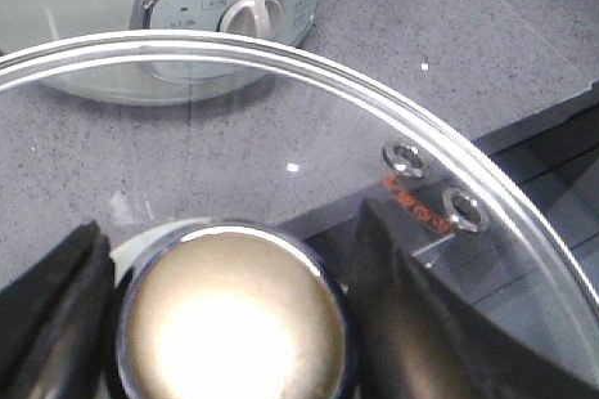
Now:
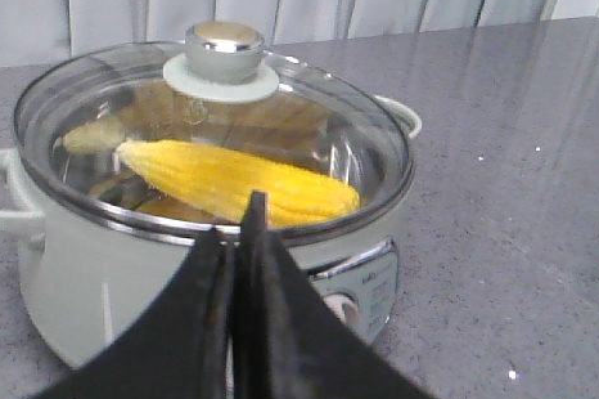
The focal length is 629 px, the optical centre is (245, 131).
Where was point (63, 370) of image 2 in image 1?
hidden
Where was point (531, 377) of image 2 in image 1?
[440, 68]
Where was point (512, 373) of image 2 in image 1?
[424, 65]
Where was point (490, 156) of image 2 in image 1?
out of view
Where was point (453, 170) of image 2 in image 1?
out of view
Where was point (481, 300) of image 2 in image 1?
[407, 4]
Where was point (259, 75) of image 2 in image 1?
out of view
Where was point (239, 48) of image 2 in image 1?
out of view
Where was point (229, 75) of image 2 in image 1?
out of view
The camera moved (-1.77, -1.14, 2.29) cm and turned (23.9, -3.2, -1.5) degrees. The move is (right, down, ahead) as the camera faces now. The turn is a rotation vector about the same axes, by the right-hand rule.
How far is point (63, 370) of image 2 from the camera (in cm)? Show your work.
Same point in image 1: hidden, so can't triangulate
Depth ≈ 38.4 cm
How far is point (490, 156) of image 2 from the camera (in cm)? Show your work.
Same point in image 1: out of view, so can't triangulate
Depth ≈ 66.7 cm
